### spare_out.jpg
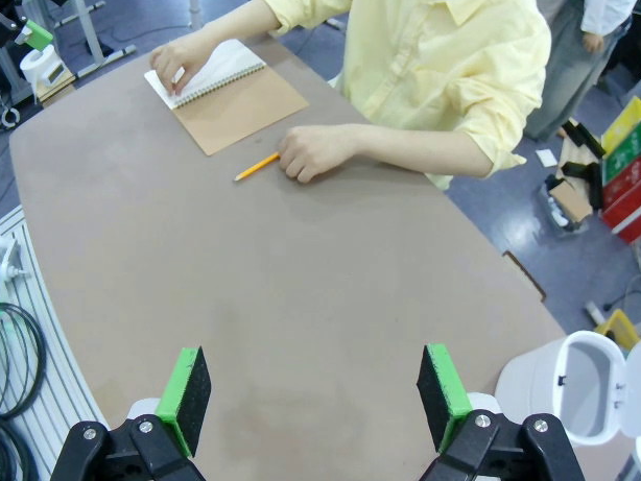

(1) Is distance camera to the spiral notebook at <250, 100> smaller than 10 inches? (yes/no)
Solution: no
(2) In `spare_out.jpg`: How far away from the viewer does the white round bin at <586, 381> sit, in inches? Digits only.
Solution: 15.8
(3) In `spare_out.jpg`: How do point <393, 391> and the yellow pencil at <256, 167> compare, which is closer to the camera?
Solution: point <393, 391>
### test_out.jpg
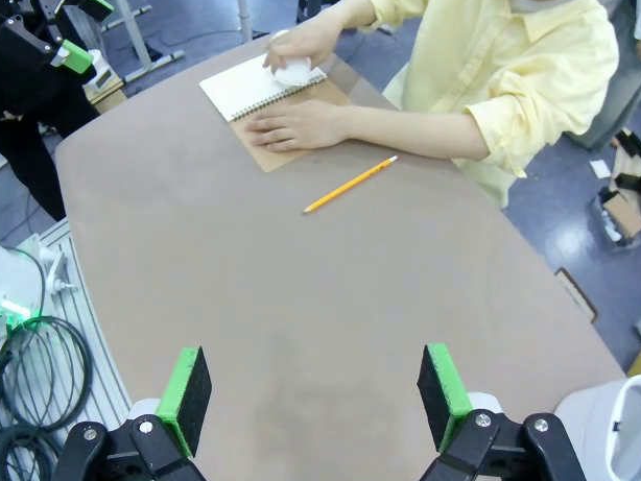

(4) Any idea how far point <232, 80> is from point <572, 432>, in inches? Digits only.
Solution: 31.1
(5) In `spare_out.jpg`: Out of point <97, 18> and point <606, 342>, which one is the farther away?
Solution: point <97, 18>
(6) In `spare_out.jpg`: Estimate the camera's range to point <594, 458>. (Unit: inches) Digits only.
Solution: 16.0
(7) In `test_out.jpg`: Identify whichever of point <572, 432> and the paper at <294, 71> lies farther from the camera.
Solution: paper at <294, 71>
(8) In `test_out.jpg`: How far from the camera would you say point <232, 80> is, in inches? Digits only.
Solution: 26.8
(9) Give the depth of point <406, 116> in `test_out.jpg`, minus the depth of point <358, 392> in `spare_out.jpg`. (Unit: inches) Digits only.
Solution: 4.5
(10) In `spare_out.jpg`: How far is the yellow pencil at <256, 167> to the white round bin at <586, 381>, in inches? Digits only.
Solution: 22.6
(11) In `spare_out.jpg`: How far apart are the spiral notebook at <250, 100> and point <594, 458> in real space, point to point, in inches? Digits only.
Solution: 33.1
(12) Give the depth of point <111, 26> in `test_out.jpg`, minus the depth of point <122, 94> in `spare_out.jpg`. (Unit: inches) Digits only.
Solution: 71.1
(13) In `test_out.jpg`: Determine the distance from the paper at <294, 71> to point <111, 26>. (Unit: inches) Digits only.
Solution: 112.2
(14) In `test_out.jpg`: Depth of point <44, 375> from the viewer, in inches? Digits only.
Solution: 22.0
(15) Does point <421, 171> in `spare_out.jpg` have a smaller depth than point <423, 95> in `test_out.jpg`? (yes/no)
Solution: yes
